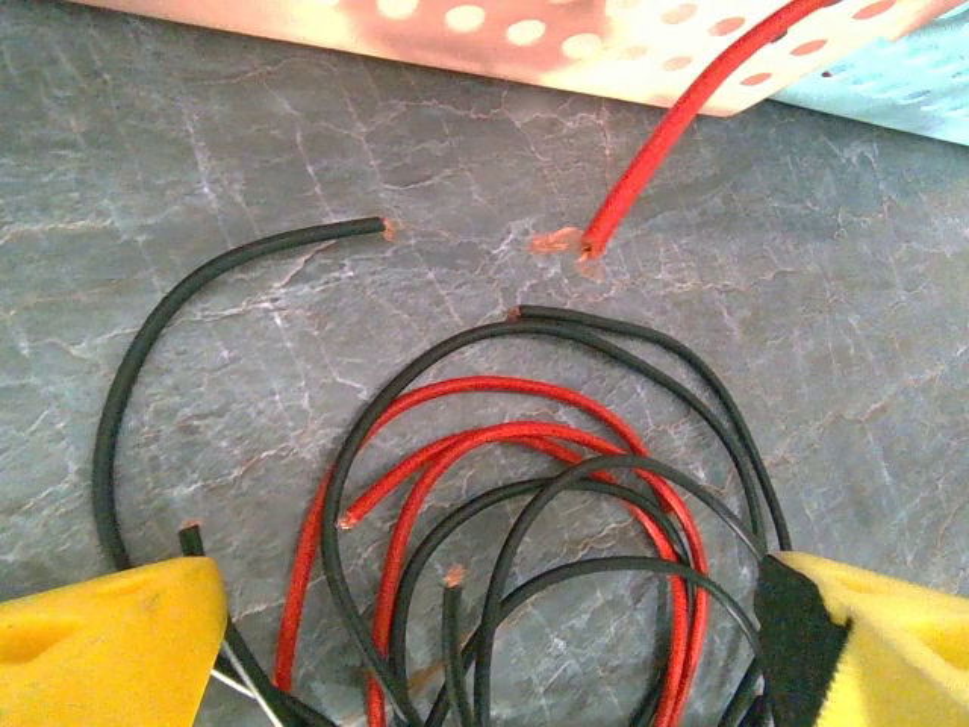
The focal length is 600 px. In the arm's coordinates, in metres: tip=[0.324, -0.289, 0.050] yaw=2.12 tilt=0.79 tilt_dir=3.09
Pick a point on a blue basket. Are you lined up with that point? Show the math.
Blue basket: at (906, 84)
Spot straight below the gripper: (409, 560)
Offset right in the image ≈ 0.159 m
Offset up in the image ≈ 0.139 m
Image right, in the arm's axes = (cos(yaw), sin(yaw)) = (cos(2.12), sin(2.12)) = (-0.522, 0.853)
Image up, in the arm's axes = (-sin(yaw), cos(yaw)) = (-0.853, -0.522)
Move = offset right × image right + offset up × image up = 0.159 × (-0.522, 0.853) + 0.139 × (-0.853, -0.522) = (-0.202, 0.063) m
New position = tip + move = (0.324, -0.289) + (-0.202, 0.063) = (0.122, -0.226) m
Length of the move = √((-0.202)² + 0.063²) = 0.212 m
Lined up (within 0.02 m)? 0.212 ≥ 0.02, so no
